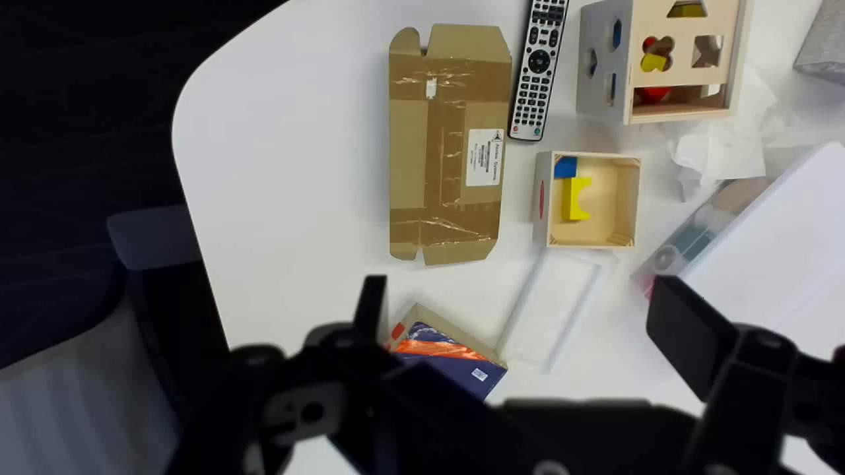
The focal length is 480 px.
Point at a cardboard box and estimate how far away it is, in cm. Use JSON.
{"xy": [450, 83], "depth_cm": 60.1}
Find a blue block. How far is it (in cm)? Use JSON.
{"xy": [568, 162], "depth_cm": 69.2}
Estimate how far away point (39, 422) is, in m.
0.750
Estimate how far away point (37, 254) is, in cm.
154.1
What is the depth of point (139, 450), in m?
0.967
